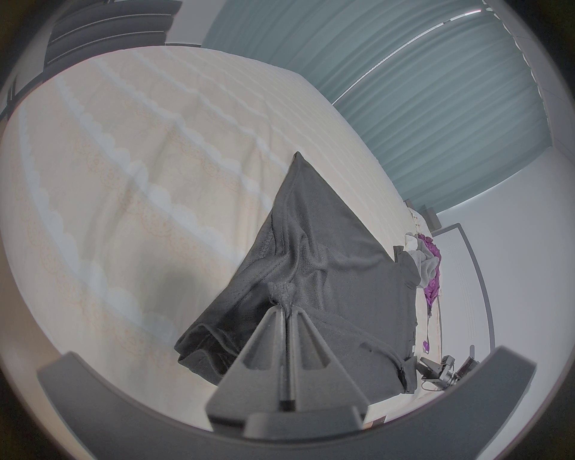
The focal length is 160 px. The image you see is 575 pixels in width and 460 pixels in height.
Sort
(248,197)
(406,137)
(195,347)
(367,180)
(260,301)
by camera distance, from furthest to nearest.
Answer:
(406,137)
(367,180)
(248,197)
(260,301)
(195,347)

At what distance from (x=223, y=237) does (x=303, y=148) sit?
0.814 ft

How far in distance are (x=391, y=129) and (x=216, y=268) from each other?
1721mm

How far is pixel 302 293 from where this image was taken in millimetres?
150

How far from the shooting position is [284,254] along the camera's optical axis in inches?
6.02

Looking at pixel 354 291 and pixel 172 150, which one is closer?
pixel 172 150

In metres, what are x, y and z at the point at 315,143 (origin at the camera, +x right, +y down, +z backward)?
(0.069, -0.205, -0.339)

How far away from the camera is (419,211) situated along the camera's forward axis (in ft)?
5.169

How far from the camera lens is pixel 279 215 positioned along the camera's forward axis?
171mm

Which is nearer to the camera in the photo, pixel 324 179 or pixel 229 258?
pixel 229 258

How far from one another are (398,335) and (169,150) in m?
0.503

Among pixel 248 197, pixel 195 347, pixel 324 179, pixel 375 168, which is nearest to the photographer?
pixel 195 347

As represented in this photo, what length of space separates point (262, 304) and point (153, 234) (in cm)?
9.9

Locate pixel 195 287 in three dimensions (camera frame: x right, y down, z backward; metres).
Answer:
(-0.067, 0.042, -0.101)

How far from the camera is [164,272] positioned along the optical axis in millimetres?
91

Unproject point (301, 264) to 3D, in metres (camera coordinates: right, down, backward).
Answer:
(0.016, 0.037, -0.162)

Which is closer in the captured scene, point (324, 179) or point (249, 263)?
point (249, 263)

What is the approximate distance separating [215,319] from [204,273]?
0.117ft

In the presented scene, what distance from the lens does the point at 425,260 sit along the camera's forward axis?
502 mm

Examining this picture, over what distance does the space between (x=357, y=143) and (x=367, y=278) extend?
81.3 centimetres

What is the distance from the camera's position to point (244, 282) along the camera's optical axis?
0.114 metres

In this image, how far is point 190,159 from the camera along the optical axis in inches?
5.16

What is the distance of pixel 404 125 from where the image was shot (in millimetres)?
1036
